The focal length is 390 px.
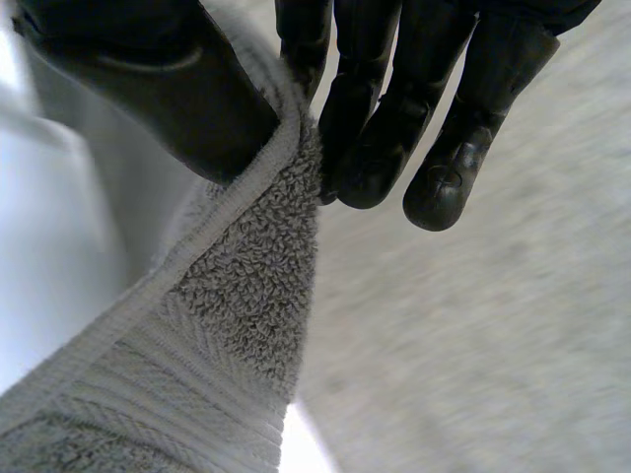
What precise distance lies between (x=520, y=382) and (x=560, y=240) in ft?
0.623

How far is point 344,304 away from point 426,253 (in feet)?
0.480

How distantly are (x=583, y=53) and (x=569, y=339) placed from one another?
0.378m

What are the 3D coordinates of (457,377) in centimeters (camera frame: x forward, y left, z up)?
(52.5, -19.8, -19.6)

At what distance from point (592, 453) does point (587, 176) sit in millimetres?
336

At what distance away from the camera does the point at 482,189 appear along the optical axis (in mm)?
546

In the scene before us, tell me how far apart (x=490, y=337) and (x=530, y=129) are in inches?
11.39

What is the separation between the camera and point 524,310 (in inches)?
19.82

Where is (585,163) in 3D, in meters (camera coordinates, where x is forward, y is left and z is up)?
(0.497, -0.353, 0.091)

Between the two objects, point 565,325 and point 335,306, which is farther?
point 335,306

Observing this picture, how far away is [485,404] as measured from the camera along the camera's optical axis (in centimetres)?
50.6

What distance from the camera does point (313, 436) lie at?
1.923ft

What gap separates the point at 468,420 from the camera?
1.679ft

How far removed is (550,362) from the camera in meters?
0.483

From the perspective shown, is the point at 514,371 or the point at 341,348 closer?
the point at 514,371

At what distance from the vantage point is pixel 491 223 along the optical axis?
1.754 ft

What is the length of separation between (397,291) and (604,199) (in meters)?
0.288

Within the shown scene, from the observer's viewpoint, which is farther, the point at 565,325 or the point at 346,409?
the point at 346,409

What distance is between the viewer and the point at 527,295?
0.504m

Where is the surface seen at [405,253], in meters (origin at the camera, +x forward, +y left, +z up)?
(0.577, -0.139, -0.030)

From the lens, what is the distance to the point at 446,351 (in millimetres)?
535
